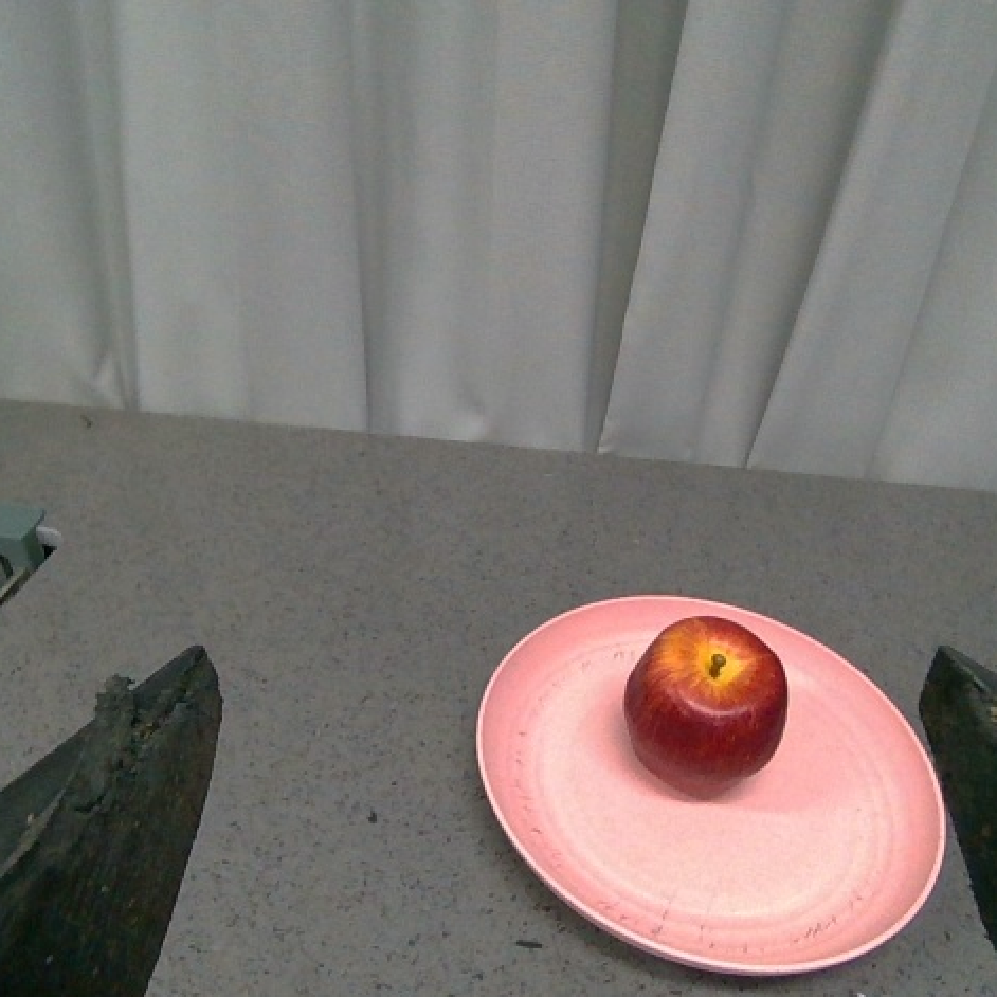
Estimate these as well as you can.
[request] Should you shift left or right to be lined up with the plate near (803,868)?
[reply] right
[request] Is the apple less than 10 centimeters from where the fingers end? (Y/N)
[reply] N.
[request] If the gripper moves 8.4 centimeters in the direction it points, is it still short of the plate, or not? (Y/N)
[reply] Y.
